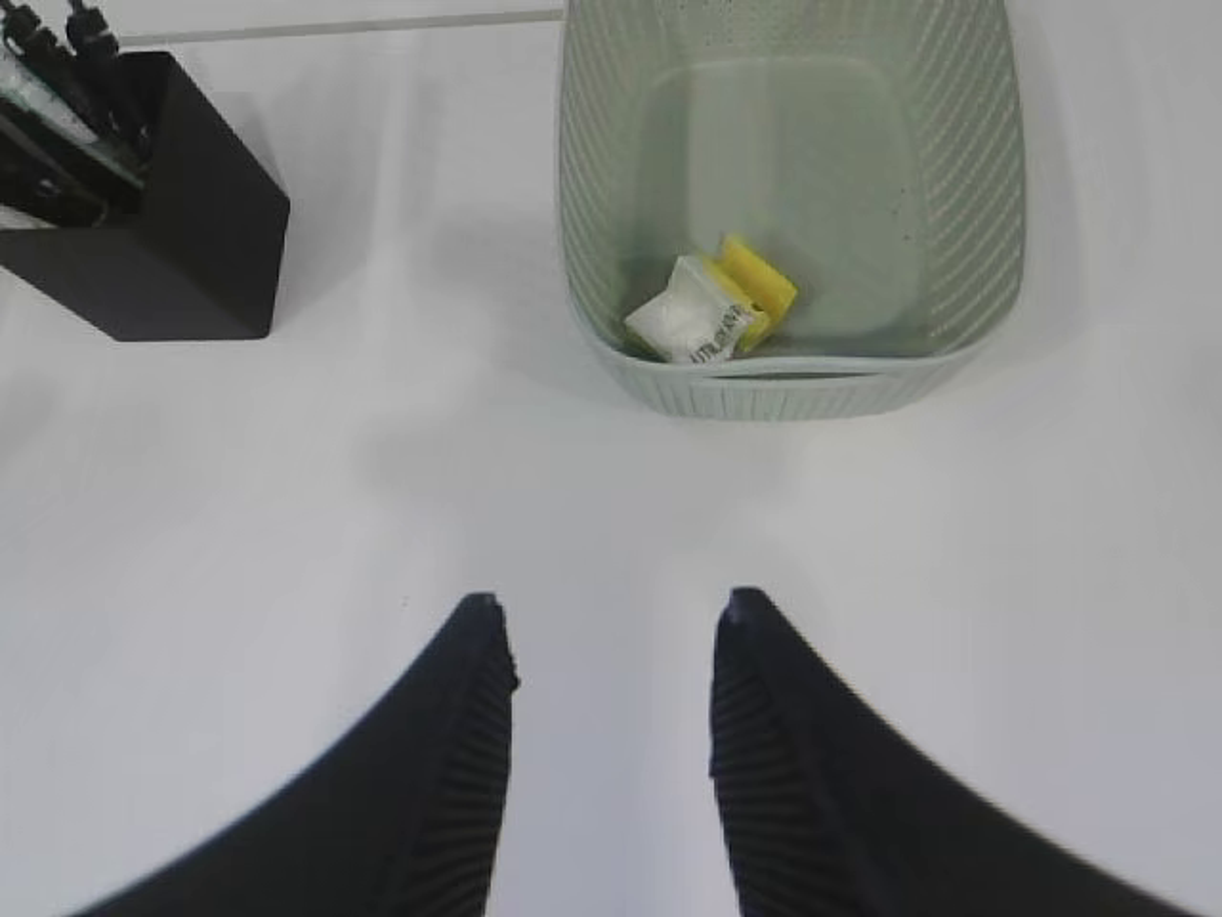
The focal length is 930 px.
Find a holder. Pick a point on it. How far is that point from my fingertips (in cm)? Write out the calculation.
Where the fingertips would meet: at (606, 618), depth ≈ 12.1 cm
Holder: at (184, 268), depth ≈ 35.7 cm
Forward = object depth − fingertip depth = 35.7 − 12.1 = 23.6 cm
Right of the fingertips ≈ -16.2 cm
Down from the fingertips ≈ -8.4 cm
Distance = √(forward² + right² + down²) = √(23.6² + (-16.2)² + (-8.4)²) = 29.8 cm
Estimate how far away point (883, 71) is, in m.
0.42
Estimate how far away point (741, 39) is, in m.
0.43
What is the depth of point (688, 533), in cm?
37.3
